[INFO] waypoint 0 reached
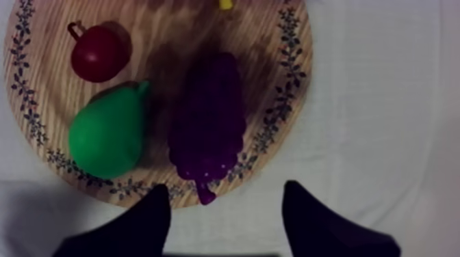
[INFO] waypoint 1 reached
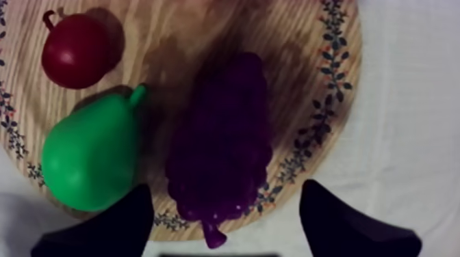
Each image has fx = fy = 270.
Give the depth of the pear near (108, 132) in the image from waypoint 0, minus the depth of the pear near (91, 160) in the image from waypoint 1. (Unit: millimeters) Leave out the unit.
49
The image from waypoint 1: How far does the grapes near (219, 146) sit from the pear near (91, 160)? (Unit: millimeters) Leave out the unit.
73
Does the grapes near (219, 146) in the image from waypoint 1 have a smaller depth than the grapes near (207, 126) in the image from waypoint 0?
yes
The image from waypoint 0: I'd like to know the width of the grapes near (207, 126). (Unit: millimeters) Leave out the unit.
59
